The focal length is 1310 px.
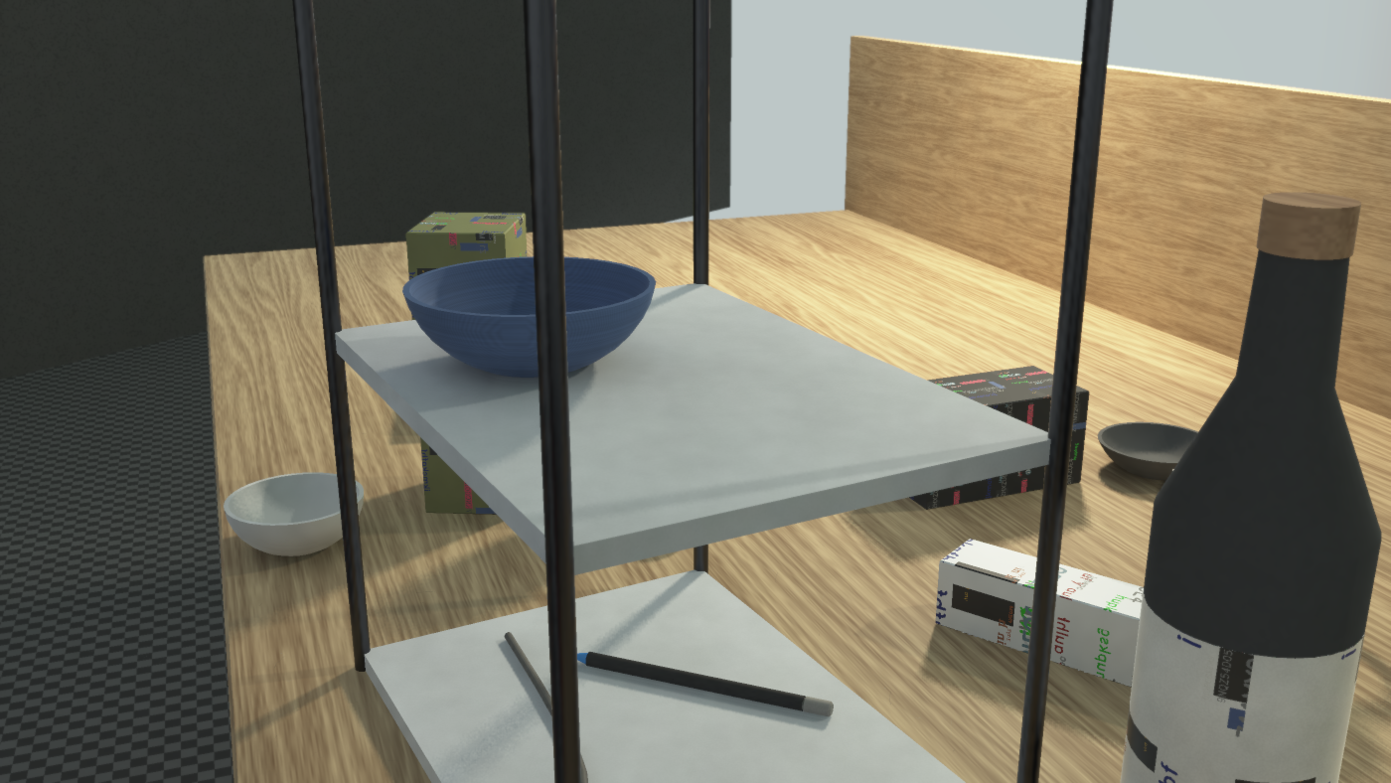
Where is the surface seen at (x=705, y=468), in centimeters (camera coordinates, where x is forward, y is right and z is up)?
(49.3, 0.4, -2.9)

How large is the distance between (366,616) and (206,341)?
3777 mm

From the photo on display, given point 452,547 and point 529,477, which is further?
point 452,547

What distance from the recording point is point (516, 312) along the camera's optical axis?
2.154 ft

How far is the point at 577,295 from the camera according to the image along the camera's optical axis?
2.161 ft

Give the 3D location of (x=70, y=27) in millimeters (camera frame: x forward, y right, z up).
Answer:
(3800, -1810, 1054)

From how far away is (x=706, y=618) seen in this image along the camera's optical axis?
0.767 m

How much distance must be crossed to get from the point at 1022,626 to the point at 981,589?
0.101 feet

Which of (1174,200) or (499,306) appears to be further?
(1174,200)

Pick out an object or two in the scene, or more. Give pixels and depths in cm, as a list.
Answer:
- bottle (1262, 541): 44.2 cm
- pen (707, 684): 68.7 cm

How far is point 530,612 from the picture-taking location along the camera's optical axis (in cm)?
77.4

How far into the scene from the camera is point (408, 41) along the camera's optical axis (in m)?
4.746

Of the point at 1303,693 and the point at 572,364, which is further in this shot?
the point at 572,364

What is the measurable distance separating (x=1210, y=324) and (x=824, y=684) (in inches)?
31.39

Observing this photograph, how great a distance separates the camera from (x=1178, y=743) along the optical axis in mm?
477

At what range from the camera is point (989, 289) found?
1.560 metres

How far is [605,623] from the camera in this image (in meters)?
0.761

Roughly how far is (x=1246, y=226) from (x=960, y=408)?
83.1 cm
